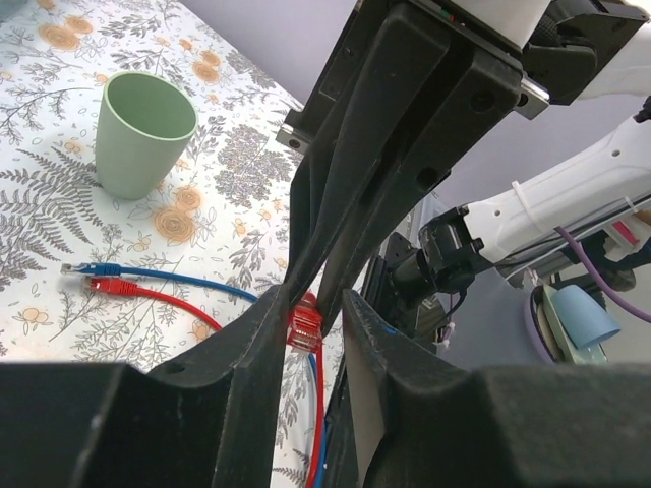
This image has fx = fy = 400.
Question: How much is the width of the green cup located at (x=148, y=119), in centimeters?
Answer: It's about 7.3 centimeters across.

